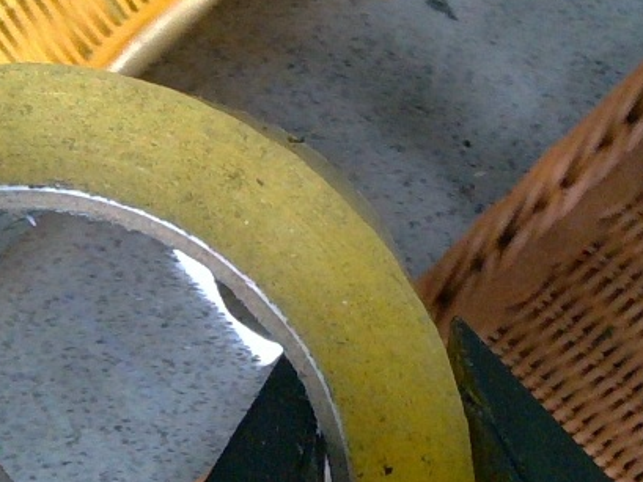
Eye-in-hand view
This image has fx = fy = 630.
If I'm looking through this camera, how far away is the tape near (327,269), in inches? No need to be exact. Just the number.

3

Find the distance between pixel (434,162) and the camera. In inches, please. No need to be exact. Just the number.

9

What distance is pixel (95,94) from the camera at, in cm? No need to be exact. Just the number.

7

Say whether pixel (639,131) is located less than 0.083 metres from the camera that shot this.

no

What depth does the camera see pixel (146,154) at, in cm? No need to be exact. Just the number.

7

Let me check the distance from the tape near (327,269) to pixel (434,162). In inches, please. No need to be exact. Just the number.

6

